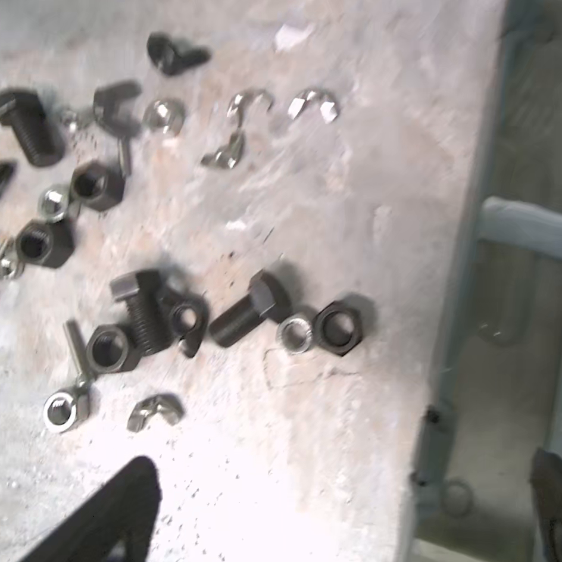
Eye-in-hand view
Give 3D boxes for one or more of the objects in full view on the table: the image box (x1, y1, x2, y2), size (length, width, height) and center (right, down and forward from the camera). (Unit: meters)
black hex bolt: [110, 270, 173, 356]; [0.040, 0.025, 0.015]; [-0.070, 0.014, 0.225] m

